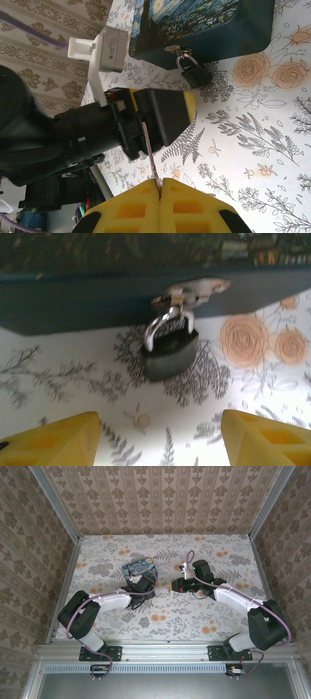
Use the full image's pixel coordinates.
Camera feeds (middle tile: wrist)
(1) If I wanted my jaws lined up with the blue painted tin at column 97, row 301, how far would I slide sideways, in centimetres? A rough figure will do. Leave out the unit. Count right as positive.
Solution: -2
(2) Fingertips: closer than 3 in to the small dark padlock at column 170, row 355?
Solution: Yes
